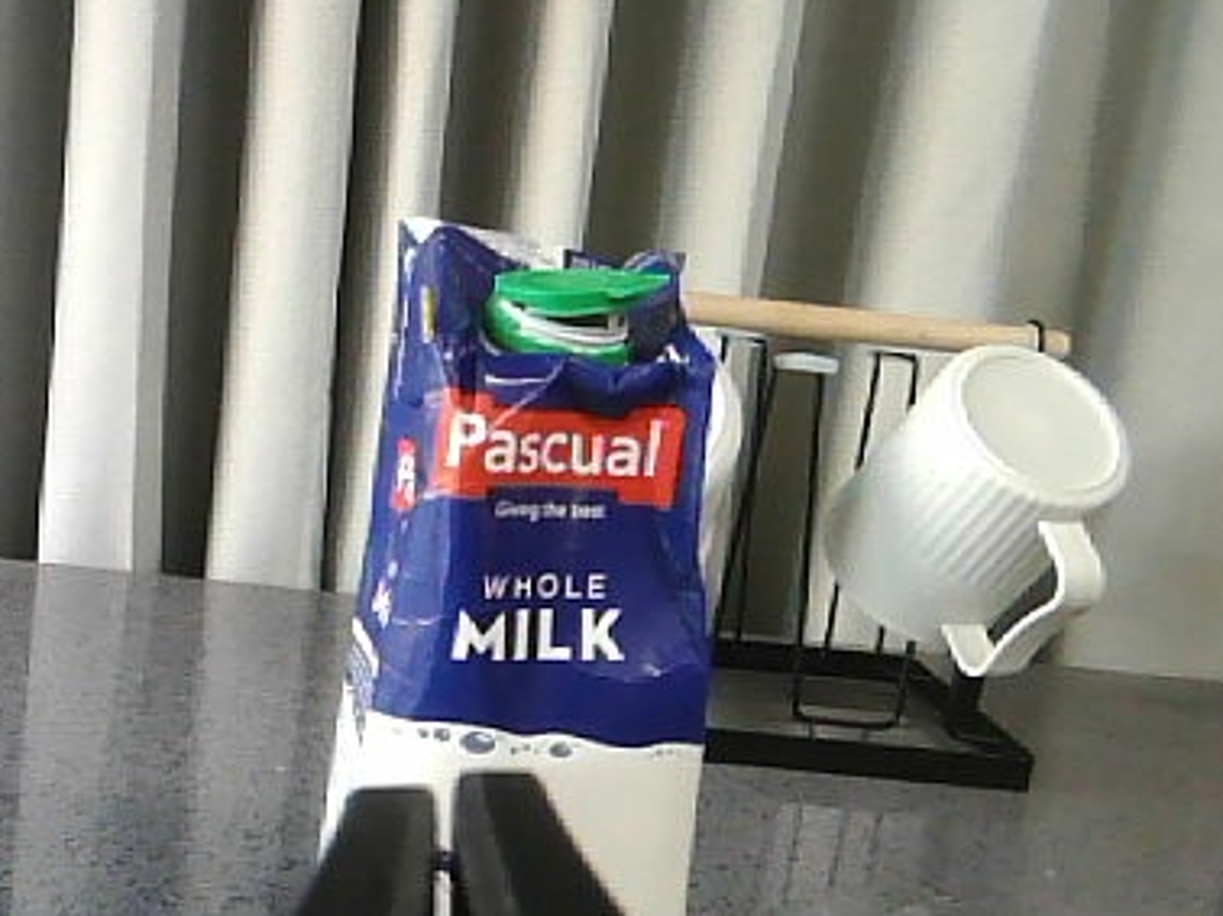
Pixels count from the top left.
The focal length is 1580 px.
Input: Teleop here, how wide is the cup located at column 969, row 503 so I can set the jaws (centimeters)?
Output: About 11.8 cm.
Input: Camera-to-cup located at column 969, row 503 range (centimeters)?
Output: About 57.4 cm.
